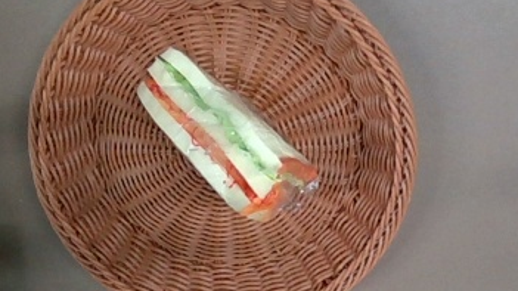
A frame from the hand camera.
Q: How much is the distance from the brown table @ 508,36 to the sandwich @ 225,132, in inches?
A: They're about 9.5 inches apart.
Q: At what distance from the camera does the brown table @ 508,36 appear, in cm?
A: Looks like 44.6 centimetres.
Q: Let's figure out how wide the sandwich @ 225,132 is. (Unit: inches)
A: Roughly 2.2 inches.
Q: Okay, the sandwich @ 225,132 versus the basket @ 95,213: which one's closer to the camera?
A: The sandwich is closer to the camera.
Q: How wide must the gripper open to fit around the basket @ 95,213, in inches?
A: Best guess: 11.5 inches.
